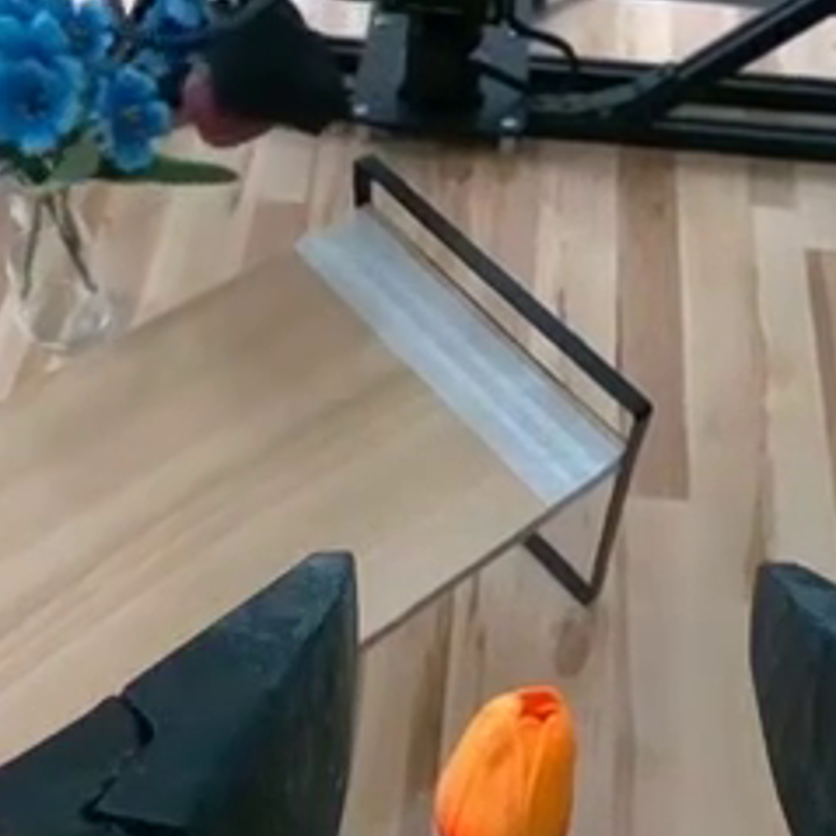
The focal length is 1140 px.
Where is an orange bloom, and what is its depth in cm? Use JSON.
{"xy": [505, 781], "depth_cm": 26.6}
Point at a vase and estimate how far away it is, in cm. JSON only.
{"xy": [61, 302], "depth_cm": 72.6}
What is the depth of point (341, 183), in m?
0.810
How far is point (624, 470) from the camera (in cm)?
53.5
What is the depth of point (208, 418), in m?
0.510
